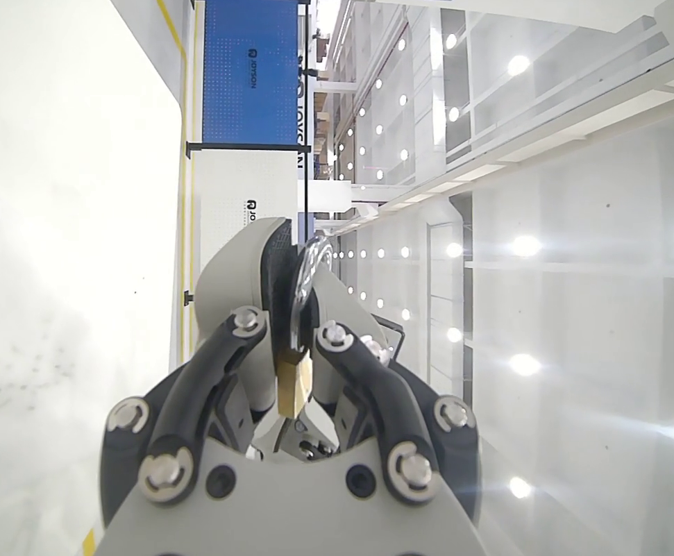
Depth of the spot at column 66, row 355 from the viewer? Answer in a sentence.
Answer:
The z-distance from the camera to the spot at column 66, row 355 is 0.28 m.
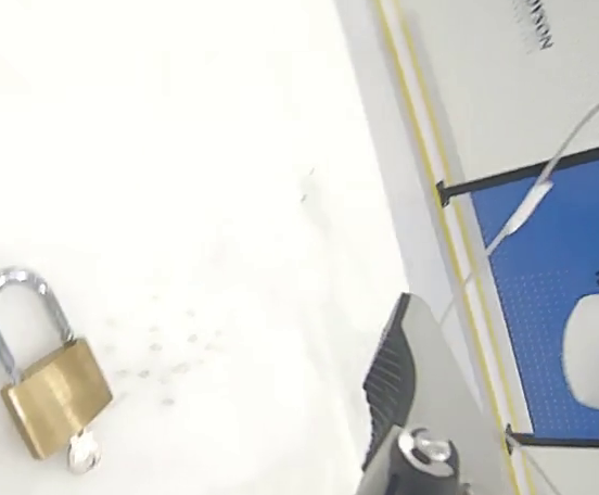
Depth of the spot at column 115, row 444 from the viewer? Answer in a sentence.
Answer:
The z-distance from the camera to the spot at column 115, row 444 is 0.23 m.
